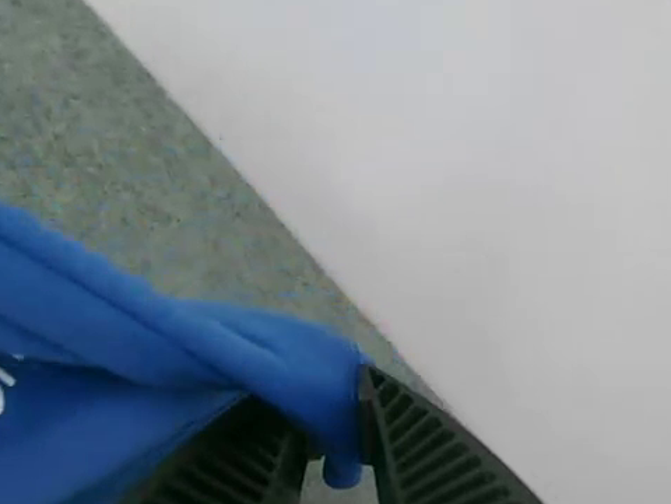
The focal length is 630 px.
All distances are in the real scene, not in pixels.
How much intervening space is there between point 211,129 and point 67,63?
111 millimetres

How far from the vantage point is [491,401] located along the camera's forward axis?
555 millimetres

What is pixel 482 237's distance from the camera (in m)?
0.48

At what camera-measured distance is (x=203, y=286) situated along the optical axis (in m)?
0.47

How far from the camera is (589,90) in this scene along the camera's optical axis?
39.5cm

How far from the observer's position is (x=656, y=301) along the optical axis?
1.449 ft

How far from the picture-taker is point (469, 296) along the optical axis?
0.51 meters

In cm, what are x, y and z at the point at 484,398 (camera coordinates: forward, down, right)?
(55.6, 13.2, 13.4)

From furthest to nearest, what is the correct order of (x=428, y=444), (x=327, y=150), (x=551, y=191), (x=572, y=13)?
(x=327, y=150) → (x=551, y=191) → (x=572, y=13) → (x=428, y=444)

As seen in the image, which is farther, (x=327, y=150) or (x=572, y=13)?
(x=327, y=150)

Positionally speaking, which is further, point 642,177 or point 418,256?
point 418,256

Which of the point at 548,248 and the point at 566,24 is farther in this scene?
the point at 548,248

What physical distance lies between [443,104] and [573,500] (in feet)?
1.29

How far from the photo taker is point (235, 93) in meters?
0.51

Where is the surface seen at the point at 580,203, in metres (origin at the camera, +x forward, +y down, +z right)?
(0.432, -0.034, 0.172)

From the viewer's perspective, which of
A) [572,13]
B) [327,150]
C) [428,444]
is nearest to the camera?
[428,444]

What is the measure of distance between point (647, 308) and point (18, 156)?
44.5cm

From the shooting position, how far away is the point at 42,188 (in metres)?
0.43

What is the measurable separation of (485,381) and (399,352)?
0.08 meters

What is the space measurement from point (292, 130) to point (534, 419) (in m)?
0.32

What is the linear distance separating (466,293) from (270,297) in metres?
0.16

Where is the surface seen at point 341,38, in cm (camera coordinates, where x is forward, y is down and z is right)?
(44.8, -14.9, 0.5)

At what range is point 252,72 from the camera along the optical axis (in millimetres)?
492
